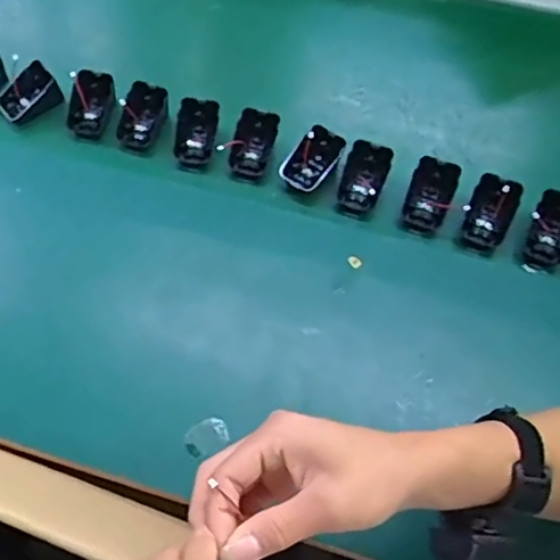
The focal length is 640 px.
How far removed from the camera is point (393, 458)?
0.369 metres

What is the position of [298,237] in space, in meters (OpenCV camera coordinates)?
(0.019, -0.043, 0.652)

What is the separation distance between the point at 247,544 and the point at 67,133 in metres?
0.527

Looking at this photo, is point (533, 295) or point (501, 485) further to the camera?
point (533, 295)

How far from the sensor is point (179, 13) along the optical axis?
41.23 inches

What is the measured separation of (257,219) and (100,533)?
0.333 metres

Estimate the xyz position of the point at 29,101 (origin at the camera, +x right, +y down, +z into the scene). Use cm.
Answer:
(-28.2, -20.0, 71.1)

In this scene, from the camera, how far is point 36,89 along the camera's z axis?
27.95 inches

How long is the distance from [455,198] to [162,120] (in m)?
0.321

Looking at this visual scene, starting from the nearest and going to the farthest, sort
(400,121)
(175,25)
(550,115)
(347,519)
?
(347,519) < (400,121) < (550,115) < (175,25)

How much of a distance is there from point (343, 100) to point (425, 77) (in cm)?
10.7

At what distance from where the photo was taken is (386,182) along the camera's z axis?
2.173 feet

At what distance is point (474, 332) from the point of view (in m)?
0.606

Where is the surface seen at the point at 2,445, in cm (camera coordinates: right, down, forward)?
(-24.1, 14.4, 54.7)

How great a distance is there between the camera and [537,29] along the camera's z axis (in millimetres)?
736

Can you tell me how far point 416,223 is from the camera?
2.180ft

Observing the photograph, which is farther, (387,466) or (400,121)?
(400,121)

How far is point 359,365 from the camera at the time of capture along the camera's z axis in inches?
23.55

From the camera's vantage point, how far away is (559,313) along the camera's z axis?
626 millimetres

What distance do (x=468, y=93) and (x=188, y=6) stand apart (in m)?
0.490

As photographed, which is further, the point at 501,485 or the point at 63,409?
the point at 63,409

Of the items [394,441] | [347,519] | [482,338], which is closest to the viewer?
[347,519]

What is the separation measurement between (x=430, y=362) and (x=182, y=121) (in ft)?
1.184
